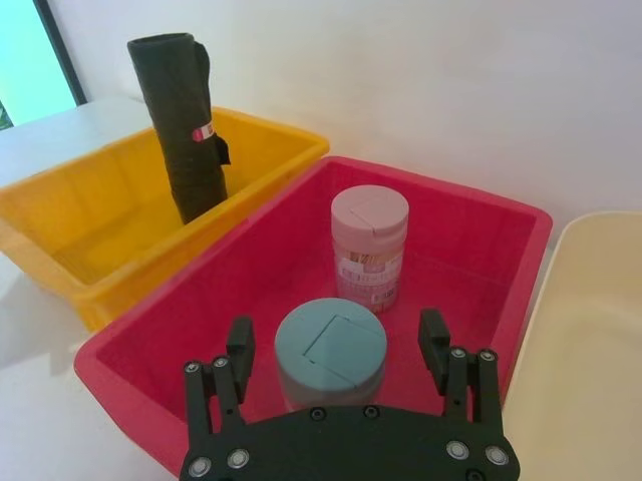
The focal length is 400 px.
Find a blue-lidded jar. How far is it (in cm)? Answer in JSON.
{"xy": [331, 351], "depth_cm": 16.7}
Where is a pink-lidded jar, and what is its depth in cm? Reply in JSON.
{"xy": [370, 246], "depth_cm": 23.8}
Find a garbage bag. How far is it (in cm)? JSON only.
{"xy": [186, 124], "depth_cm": 30.8}
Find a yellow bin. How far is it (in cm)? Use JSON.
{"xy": [91, 214], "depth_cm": 36.4}
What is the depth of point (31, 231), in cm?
32.7
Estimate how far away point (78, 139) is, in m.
0.530
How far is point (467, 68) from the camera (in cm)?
31.4
